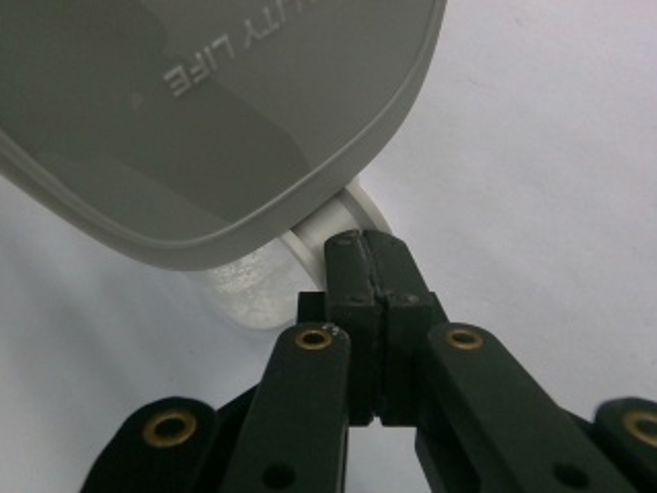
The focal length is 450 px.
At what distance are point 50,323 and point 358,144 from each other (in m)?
0.187

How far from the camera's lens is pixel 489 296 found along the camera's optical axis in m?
0.180

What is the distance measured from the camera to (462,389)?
6.1 cm

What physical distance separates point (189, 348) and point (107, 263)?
0.066 m

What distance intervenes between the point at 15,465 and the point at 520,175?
0.808ft

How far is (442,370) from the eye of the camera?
66 millimetres

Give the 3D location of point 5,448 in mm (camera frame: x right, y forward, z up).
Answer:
(-132, 180, -82)

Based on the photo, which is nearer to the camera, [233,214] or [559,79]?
[233,214]

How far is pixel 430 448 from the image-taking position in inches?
2.81

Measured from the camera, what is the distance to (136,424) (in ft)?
0.184

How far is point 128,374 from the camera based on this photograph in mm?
187

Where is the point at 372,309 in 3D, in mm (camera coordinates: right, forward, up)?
(8, 79, -11)

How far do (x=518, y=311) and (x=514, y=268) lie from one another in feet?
0.061

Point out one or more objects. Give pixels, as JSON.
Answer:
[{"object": "lid", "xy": [177, 114]}]

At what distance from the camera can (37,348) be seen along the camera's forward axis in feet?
0.656

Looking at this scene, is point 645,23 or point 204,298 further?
point 645,23

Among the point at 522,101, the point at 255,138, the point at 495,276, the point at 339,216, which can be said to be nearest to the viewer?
the point at 255,138

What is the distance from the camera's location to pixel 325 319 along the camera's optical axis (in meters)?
0.087
